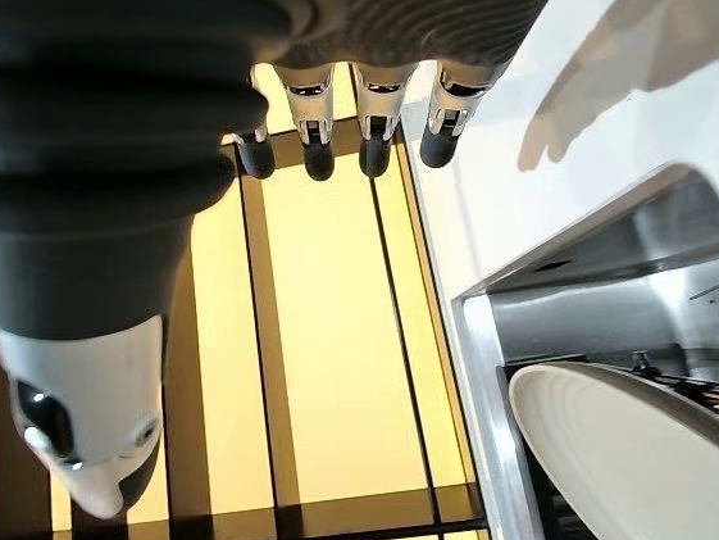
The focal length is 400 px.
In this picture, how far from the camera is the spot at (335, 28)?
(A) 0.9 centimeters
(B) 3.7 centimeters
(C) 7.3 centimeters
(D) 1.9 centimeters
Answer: C
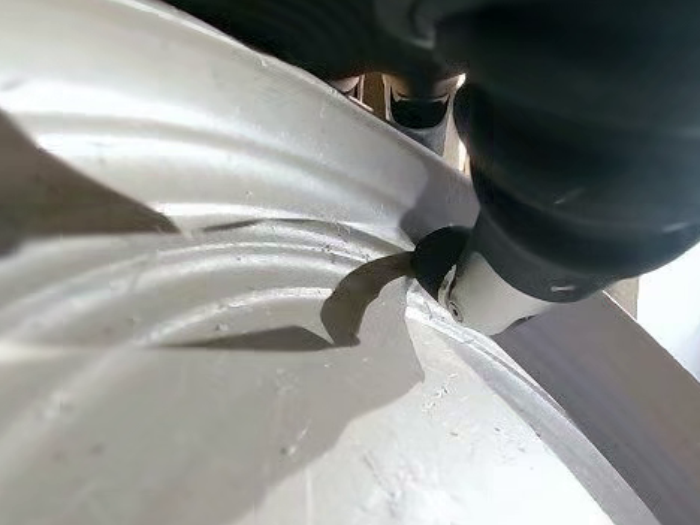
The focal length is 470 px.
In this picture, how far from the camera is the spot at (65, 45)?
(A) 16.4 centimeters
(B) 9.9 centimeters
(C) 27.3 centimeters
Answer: B
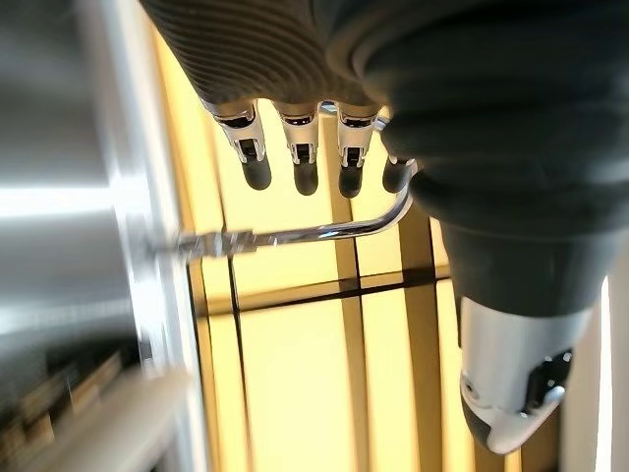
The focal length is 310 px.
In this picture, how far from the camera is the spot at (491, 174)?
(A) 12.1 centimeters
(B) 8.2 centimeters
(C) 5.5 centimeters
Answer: C
